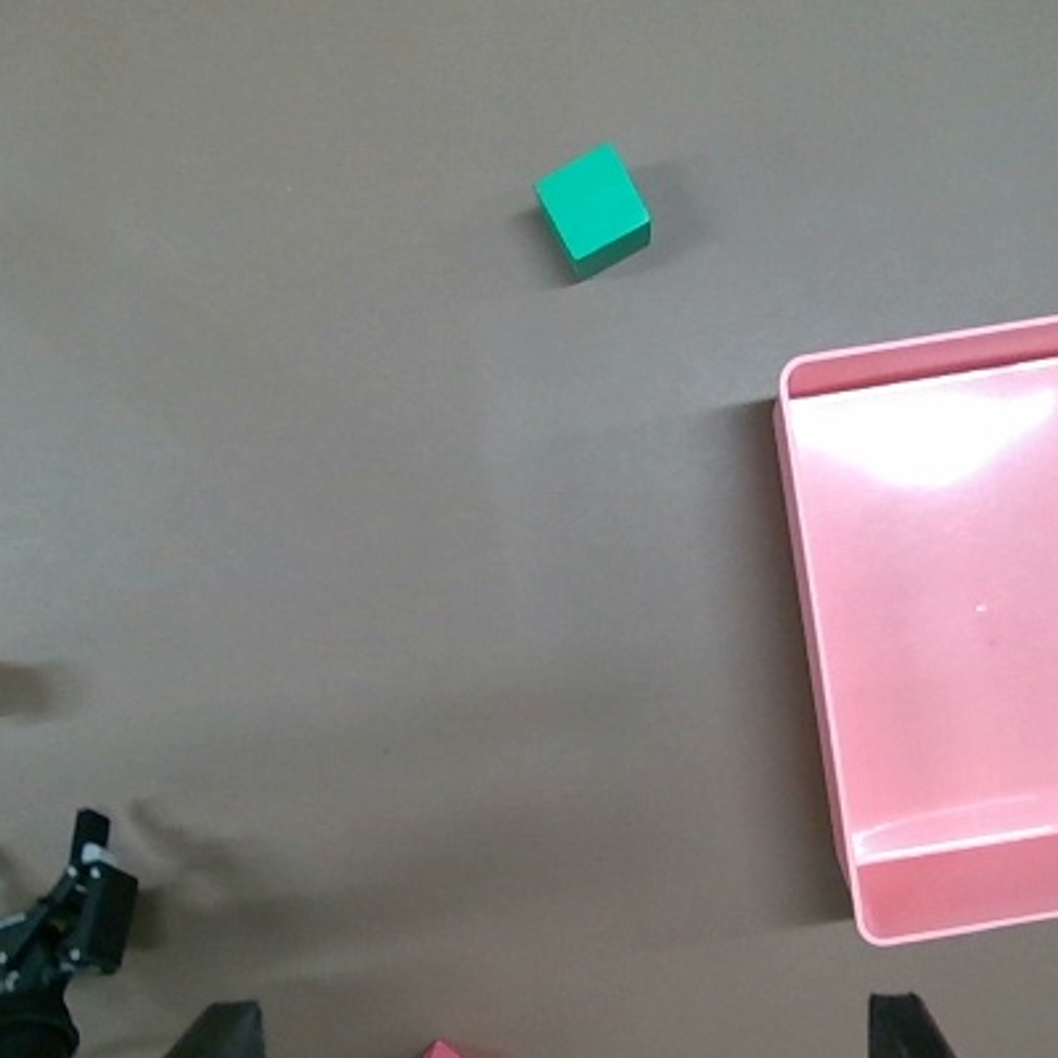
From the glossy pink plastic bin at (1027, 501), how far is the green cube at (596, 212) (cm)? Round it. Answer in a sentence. The distance of the glossy pink plastic bin at (1027, 501) from the green cube at (596, 212) is about 31 cm.
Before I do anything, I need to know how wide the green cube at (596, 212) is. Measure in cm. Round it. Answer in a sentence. The true width of the green cube at (596, 212) is 5 cm.
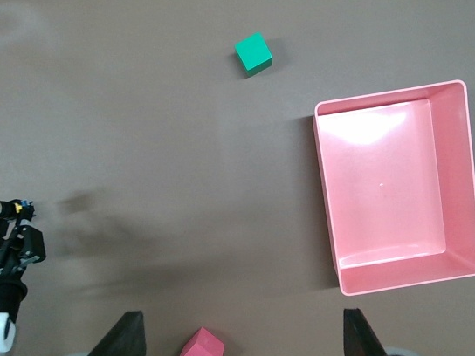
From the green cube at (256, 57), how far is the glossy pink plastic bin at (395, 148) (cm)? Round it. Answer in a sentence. The distance of the green cube at (256, 57) from the glossy pink plastic bin at (395, 148) is about 31 cm.
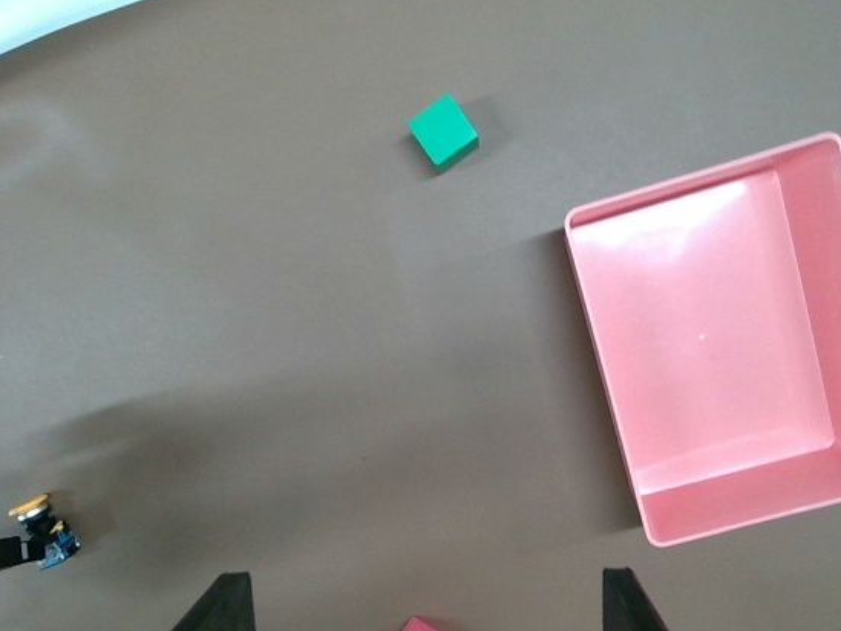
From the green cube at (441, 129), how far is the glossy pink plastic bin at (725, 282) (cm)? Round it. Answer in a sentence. The distance of the green cube at (441, 129) from the glossy pink plastic bin at (725, 282) is about 32 cm.
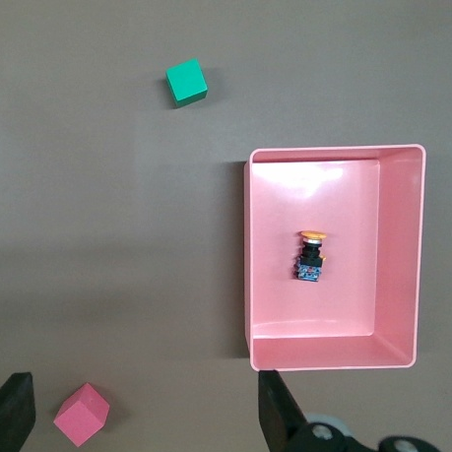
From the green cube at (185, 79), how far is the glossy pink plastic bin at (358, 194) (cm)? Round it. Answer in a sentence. The distance of the green cube at (185, 79) from the glossy pink plastic bin at (358, 194) is about 33 cm.
